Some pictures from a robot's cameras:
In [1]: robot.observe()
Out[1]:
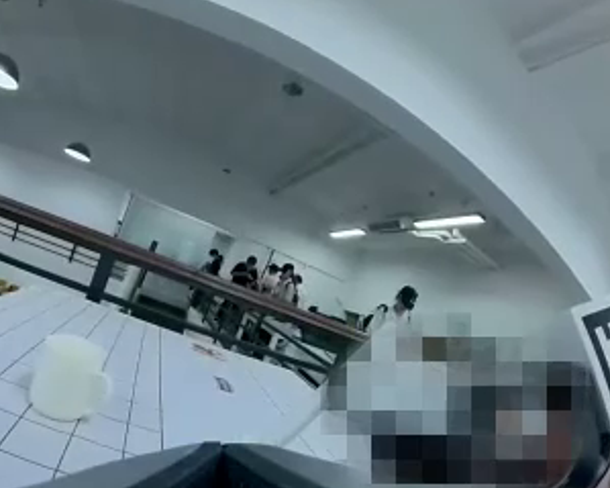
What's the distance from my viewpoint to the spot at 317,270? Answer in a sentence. It's about 5.77 m away.
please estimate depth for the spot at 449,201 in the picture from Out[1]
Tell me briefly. Roughly 4.67 m.
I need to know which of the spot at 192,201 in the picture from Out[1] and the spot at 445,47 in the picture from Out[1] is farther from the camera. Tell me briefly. The spot at 192,201 in the picture from Out[1].
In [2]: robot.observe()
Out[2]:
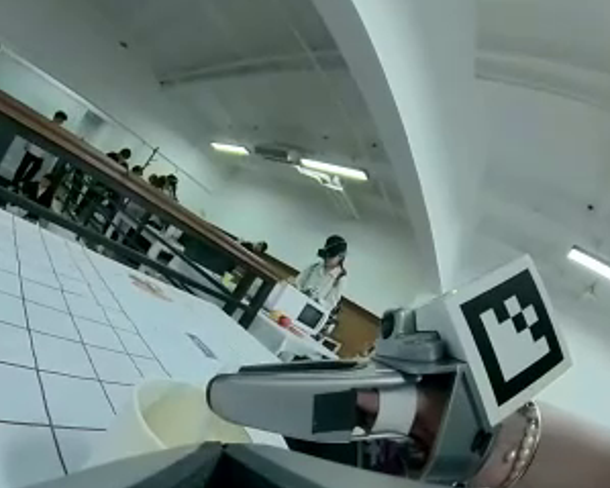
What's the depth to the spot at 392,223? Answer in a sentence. The spot at 392,223 sits about 5.18 m away.
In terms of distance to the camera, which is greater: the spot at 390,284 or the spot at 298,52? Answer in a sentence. I think the spot at 390,284.
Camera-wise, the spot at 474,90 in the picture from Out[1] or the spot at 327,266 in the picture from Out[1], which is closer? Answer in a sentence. It looks like the spot at 474,90 in the picture from Out[1] is nearer.
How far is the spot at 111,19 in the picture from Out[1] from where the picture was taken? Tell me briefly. 2.87 m from the camera.
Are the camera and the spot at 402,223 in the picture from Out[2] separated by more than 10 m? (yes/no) no
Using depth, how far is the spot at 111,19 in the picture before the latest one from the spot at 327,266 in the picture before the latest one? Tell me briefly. Around 5.09 m.
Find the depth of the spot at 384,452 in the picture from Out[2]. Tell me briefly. About 0.16 m from the camera.
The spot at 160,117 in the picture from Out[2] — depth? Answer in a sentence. The camera is 5.06 m from the spot at 160,117 in the picture from Out[2].
